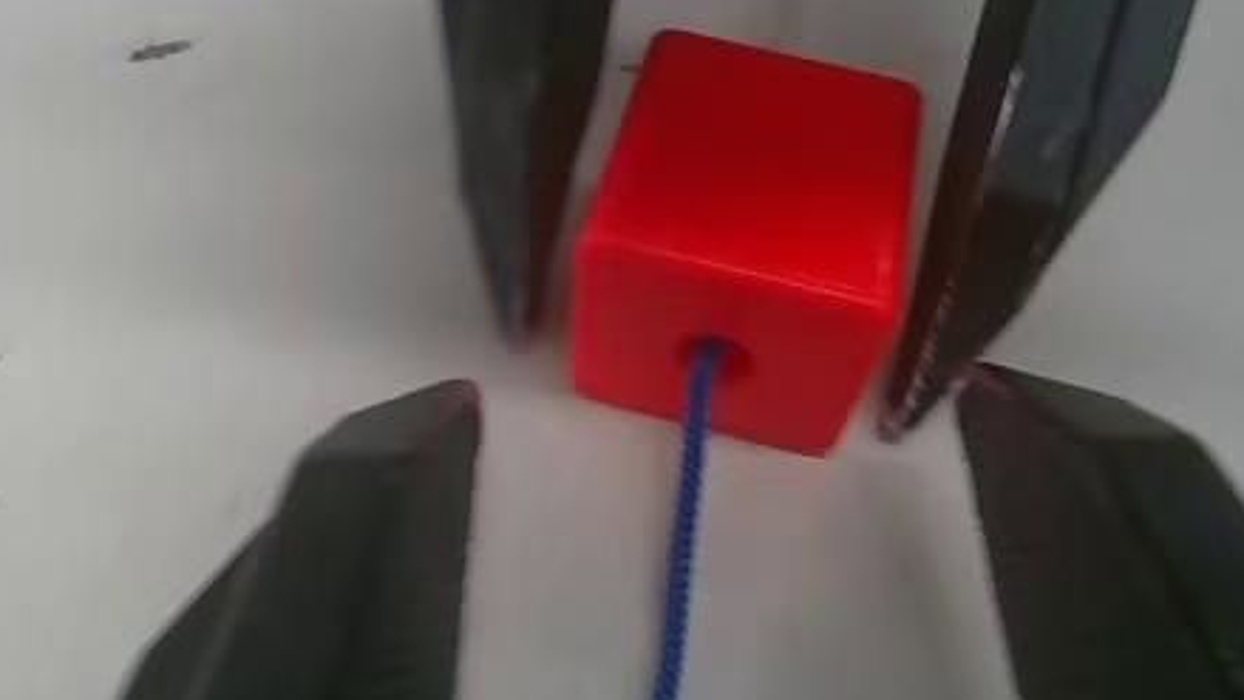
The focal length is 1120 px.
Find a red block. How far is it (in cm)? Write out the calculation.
Pixel: (749, 222)
Edge pixels: (596, 203), (901, 279)
Span in pixels = sqrt((901 - 596)^2 + (279 - 203)^2) = 314 px
Physical span ≈ 2.8 cm
Distance from the camera = focal length * physical span / span in pixels = 1120 * 2.8 / 314 = 10.0 cm
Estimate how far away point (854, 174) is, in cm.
10.6
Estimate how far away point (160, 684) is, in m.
0.062
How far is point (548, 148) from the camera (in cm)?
10.7
